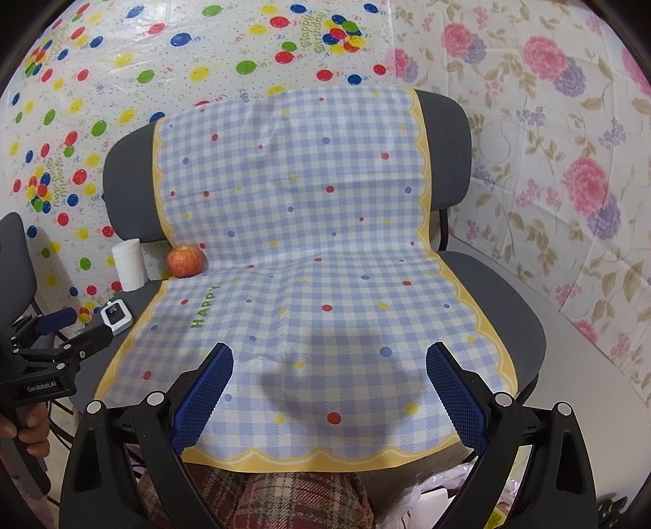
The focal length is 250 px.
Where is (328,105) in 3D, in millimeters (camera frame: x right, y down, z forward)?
(1, -338, 411)

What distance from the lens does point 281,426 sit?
241 mm

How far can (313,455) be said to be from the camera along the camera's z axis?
218 mm

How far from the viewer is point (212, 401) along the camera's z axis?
0.08m

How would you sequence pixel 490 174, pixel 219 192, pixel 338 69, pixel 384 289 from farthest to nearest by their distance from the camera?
1. pixel 338 69
2. pixel 490 174
3. pixel 219 192
4. pixel 384 289

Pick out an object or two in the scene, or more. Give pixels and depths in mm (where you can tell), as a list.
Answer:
- white paper roll (129,265): 423 mm
- red apple (186,261): 456 mm
- blue checked cloth (309,252): 525 mm
- plaid fabric (293,501)
- grey chair (496,293): 357 mm

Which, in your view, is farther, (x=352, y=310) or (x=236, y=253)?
(x=236, y=253)

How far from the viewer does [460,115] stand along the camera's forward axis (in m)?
0.41

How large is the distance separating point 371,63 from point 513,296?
2.451ft

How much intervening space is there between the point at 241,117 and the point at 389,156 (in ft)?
0.98

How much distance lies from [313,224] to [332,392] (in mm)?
347

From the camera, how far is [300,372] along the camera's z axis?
0.27 meters

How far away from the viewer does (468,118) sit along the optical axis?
460mm

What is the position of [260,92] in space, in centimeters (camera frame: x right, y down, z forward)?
(-17.7, -48.4, 51.1)

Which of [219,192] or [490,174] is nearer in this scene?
[219,192]

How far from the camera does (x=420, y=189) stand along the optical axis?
471 mm

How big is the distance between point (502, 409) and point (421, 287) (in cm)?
36.1

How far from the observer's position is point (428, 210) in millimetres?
495
